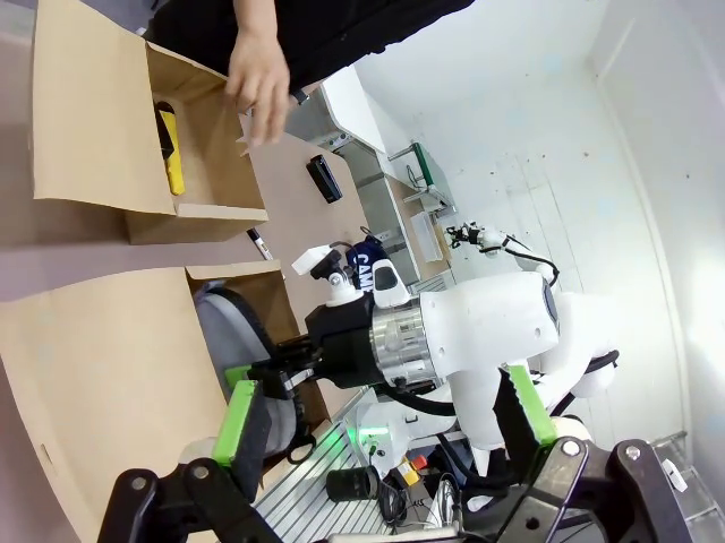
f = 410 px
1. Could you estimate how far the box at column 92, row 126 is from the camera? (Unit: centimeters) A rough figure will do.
28 centimetres
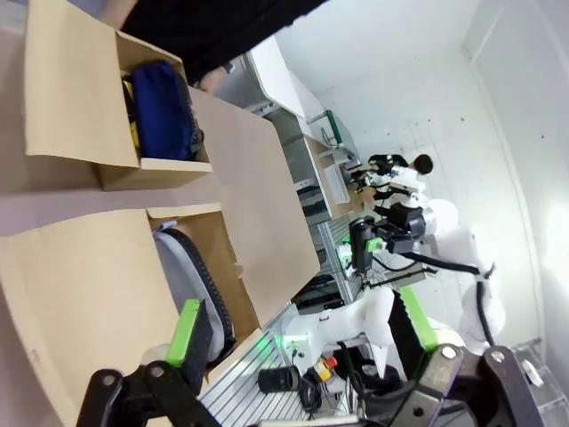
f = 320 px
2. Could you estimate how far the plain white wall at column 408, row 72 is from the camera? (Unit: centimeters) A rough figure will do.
307 centimetres
